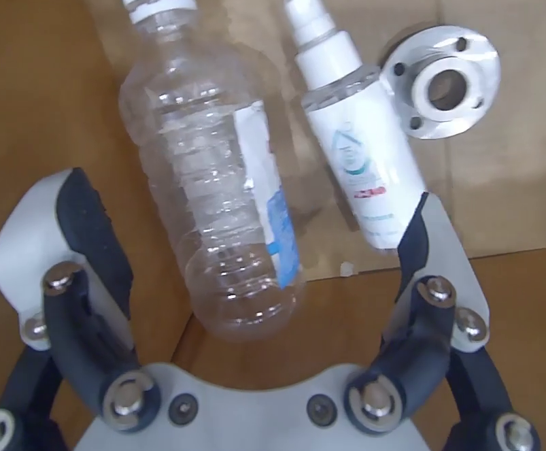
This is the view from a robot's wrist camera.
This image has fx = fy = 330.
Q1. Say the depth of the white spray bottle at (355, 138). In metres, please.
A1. Roughly 0.148 metres.

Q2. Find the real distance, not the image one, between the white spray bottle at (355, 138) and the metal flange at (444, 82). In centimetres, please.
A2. Roughly 5.6 centimetres.

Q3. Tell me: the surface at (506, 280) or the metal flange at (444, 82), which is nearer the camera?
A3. The metal flange at (444, 82).

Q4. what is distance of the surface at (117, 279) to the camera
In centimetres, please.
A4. Roughly 10.1 centimetres.

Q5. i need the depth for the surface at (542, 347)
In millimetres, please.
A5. Roughly 156 millimetres.

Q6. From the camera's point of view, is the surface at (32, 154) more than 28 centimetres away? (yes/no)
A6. No.

